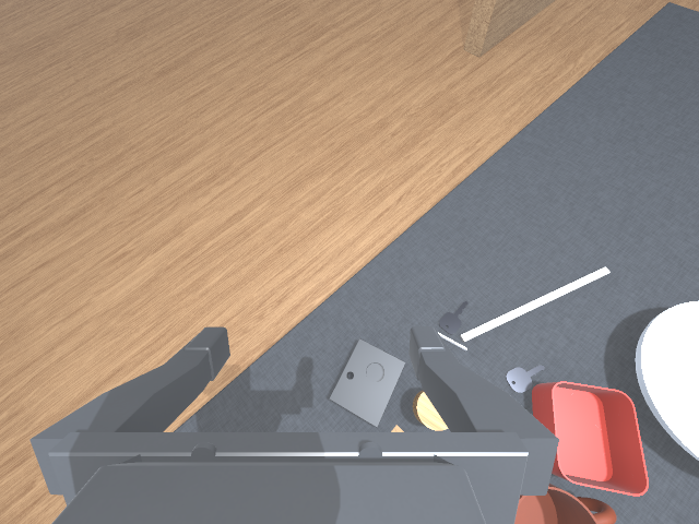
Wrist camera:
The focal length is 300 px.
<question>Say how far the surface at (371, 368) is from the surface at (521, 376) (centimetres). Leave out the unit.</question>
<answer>18</answer>
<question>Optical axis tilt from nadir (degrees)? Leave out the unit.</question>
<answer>25</answer>
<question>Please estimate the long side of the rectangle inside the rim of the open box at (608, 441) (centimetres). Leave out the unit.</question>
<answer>9</answer>
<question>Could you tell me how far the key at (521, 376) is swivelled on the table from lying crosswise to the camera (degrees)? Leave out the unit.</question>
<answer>24</answer>
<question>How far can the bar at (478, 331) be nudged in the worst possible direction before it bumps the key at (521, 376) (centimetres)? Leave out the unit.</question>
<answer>5</answer>
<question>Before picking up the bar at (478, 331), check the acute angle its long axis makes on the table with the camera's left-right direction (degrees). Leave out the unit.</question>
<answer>23</answer>
